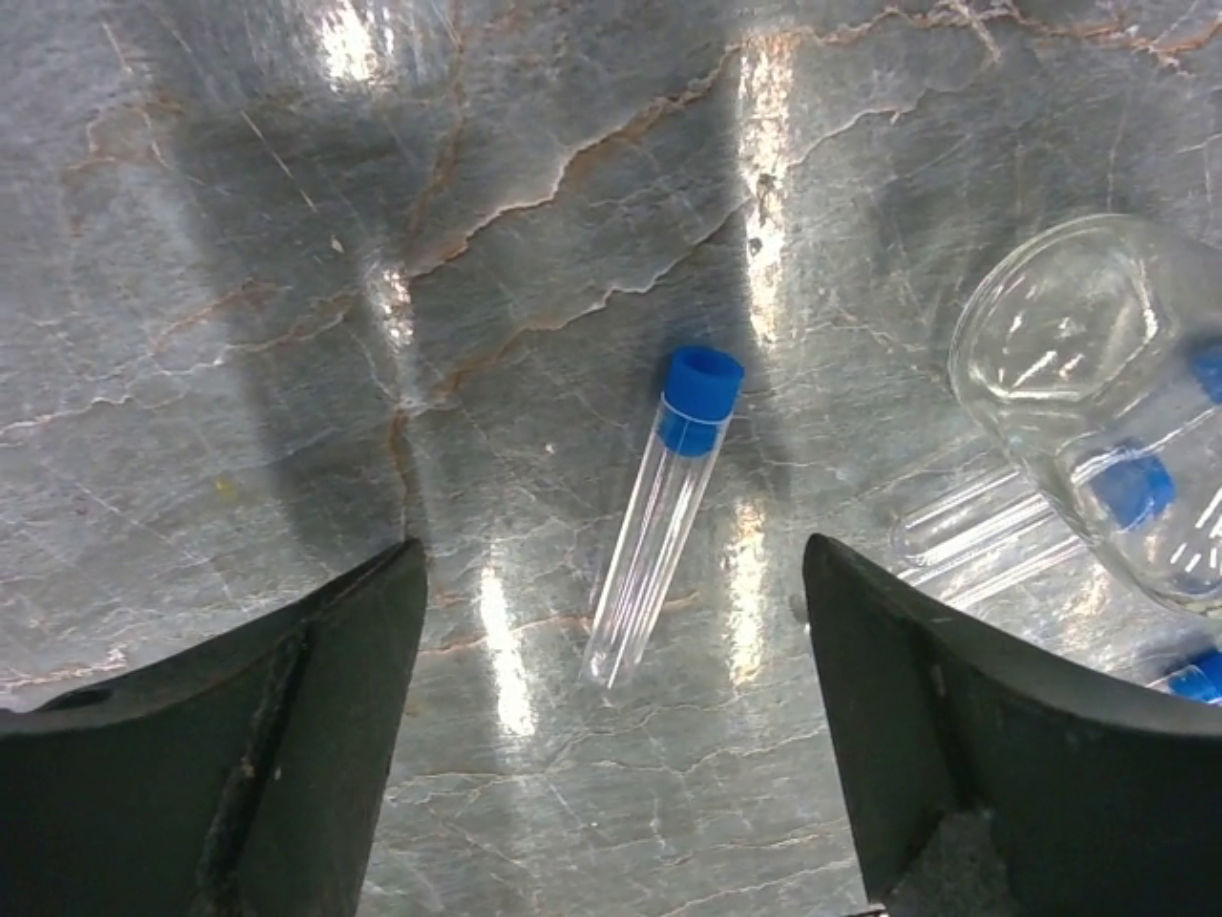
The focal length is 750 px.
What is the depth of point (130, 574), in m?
0.146
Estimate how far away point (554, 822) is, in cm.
21.7
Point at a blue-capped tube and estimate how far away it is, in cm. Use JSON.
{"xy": [707, 377], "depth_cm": 12.9}
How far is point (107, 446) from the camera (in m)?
0.129
